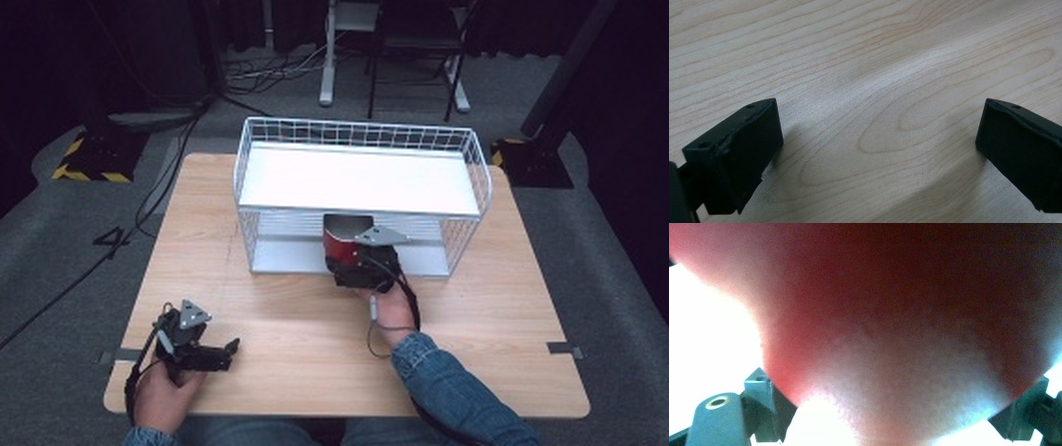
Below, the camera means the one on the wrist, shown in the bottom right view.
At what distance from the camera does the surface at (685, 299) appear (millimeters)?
270

